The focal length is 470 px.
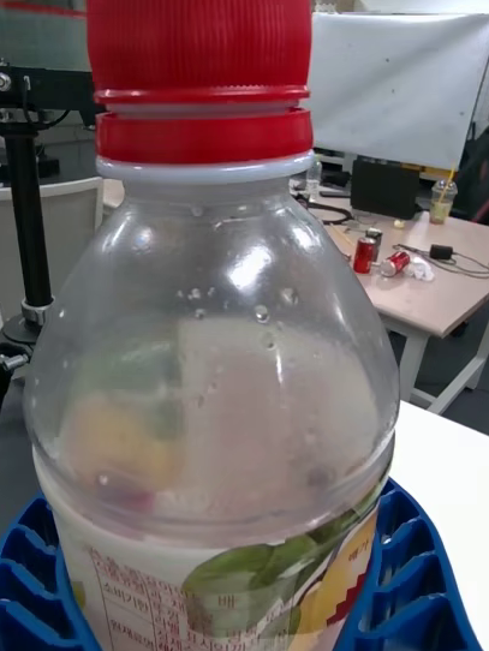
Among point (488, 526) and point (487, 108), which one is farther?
point (487, 108)

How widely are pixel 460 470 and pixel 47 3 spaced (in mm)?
7884

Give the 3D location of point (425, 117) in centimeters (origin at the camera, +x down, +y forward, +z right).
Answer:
(-236.4, 534.4, 205.3)

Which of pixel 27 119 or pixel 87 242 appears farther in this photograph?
pixel 87 242

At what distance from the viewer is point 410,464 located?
0.624 m

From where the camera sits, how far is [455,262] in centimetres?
158.7

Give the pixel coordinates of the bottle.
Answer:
[209,324]

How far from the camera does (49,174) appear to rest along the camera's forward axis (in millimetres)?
5323

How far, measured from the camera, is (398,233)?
6.053 ft

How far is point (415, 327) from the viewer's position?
47.50 inches

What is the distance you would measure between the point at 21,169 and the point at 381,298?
1.015 meters

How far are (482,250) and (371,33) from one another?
4735 mm

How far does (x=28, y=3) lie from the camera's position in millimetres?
6093

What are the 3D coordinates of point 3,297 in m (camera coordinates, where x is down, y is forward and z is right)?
(-0.095, 1.555, -0.817)

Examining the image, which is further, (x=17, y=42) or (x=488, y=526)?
(x=17, y=42)

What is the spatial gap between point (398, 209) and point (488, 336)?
69.4cm

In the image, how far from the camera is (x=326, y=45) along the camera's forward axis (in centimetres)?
569.3

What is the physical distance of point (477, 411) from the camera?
2159mm
